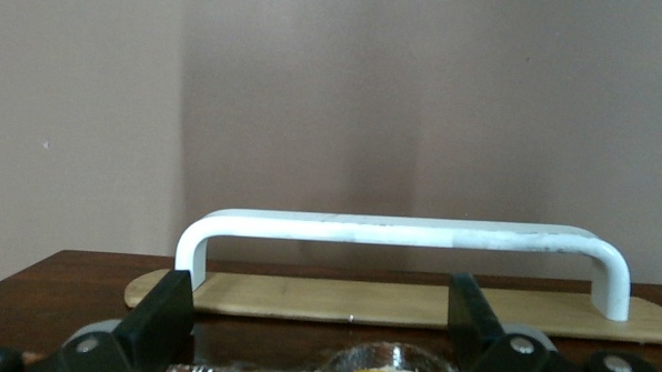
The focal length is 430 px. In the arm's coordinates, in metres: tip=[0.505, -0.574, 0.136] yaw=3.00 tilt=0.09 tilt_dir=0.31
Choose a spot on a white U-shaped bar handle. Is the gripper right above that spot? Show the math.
White U-shaped bar handle: at (401, 233)
Where the gripper would land: (351, 192)
Gap right in the image ≈ 0.031 m
Gap up in the image ≈ 0.017 m (as if seen from straight overhead; perspective puts the point's pixel below the landing spot)
Image right, in the arm's axes = (cos(yaw), sin(yaw)) = (cos(3.00), sin(3.00)) = (-0.990, 0.141)
Image up, in the arm's axes = (-sin(yaw), cos(yaw)) = (-0.141, -0.990)
Move = gap right × image right + gap up × image up = 0.031 × (-0.990, 0.141) + 0.017 × (-0.141, -0.990) = (-0.033, -0.012) m
New position = tip + move = (0.505, -0.574) + (-0.033, -0.012) = (0.472, -0.586) m
Distance to move = √((-0.033)² + (-0.012)²) = 0.035 m
Lined up (within 0.02 m)? 0.035 ≥ 0.02, so no
